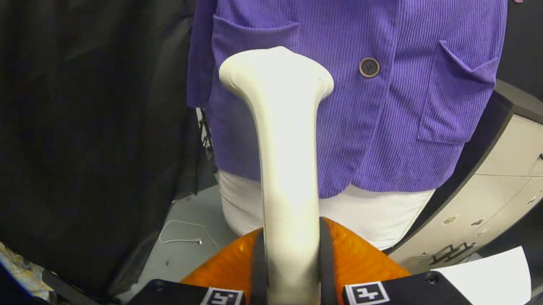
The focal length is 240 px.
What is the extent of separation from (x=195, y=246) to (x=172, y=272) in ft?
0.807

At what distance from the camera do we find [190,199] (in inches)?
58.02

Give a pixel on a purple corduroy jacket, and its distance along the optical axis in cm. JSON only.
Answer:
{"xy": [353, 37], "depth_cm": 21.7}

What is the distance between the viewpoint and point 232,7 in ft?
0.720

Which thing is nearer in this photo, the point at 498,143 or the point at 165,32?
the point at 498,143

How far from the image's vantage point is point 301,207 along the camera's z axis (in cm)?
12.1

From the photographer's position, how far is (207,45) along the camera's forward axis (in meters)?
0.302

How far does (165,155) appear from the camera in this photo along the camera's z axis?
1.147 meters

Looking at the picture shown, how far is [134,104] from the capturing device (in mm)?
846

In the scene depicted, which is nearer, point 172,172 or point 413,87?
point 413,87

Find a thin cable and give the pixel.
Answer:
(197, 241)

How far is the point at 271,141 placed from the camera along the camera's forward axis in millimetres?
135

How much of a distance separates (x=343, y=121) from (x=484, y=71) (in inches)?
8.16

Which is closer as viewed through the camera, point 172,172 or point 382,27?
point 382,27

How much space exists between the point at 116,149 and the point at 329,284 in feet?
3.332

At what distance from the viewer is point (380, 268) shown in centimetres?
8.3

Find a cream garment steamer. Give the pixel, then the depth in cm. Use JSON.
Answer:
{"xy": [281, 152], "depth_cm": 13.1}

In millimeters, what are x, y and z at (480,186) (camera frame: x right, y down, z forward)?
(433, 96, 350)

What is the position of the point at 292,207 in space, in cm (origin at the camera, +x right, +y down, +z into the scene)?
(1.0, 3.3, 12.0)

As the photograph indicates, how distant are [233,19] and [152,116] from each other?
2.927ft
